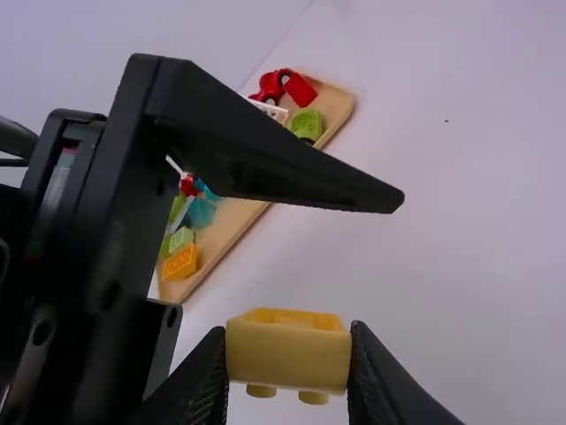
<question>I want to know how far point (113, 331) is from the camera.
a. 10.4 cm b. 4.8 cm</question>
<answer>a. 10.4 cm</answer>
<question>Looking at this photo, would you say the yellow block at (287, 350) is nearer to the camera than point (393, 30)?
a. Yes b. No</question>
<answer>a. Yes</answer>
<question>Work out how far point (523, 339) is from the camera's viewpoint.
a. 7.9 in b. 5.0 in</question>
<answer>a. 7.9 in</answer>
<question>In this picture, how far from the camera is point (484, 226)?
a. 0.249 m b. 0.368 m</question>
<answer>a. 0.249 m</answer>
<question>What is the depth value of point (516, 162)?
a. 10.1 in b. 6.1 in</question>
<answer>a. 10.1 in</answer>
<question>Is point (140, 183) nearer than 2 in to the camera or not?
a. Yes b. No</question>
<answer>b. No</answer>
